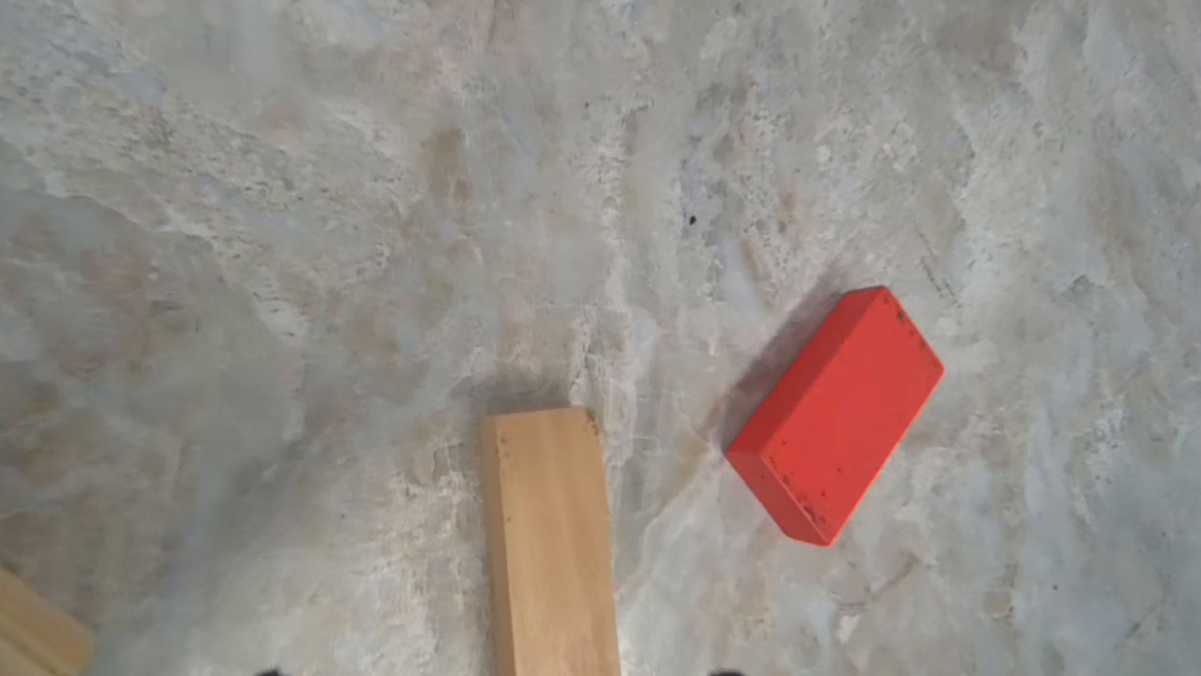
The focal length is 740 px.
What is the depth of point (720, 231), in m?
0.202
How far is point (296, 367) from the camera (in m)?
0.159
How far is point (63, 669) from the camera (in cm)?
12.6
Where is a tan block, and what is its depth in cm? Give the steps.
Position in the image: (555, 604)
Endpoints: (491, 615), (615, 605)
Apparent span = sqrt((615 - 491)^2 + (615 - 605)^2) = 124 px
Actual span ≈ 2.7 cm
Depth = focal length * actual span / apparent span = 740 * 2.7 / 124 = 16.1 cm
